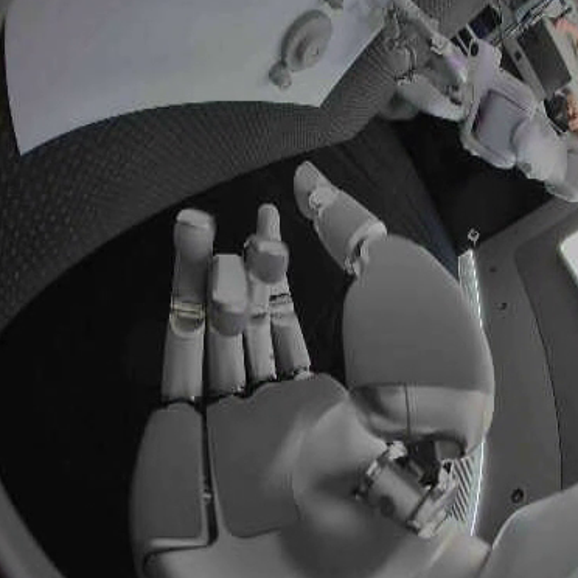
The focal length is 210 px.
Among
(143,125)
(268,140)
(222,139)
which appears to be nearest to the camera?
(143,125)

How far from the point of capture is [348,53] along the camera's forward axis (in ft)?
0.702

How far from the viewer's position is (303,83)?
0.225 meters

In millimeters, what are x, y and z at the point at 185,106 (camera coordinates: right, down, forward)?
(-95, -123, 143)

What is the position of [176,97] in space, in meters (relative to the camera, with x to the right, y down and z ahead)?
(-0.095, -0.118, 0.127)

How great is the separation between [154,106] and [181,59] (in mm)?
36

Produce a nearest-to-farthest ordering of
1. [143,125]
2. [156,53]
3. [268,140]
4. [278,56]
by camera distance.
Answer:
1. [156,53]
2. [143,125]
3. [278,56]
4. [268,140]

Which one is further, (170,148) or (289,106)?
(289,106)

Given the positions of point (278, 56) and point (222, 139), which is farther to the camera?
point (222, 139)

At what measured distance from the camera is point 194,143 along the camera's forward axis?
19.6cm

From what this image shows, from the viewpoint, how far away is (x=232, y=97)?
0.171m

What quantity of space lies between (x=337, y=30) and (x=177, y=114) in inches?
7.60

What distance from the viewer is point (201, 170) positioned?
0.813 feet

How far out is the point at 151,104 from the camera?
11.5cm

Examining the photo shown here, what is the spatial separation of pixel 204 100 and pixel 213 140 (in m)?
0.066

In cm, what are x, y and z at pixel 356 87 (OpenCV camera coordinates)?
(13.6, -33.5, 33.9)

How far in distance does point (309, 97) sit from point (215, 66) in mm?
195

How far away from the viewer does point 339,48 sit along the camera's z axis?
19.4 cm

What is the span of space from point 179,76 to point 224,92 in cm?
5.6

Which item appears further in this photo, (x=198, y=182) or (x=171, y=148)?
(x=198, y=182)

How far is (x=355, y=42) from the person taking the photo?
196 mm

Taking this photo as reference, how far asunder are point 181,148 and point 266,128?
14.2cm

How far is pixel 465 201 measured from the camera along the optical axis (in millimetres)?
2775
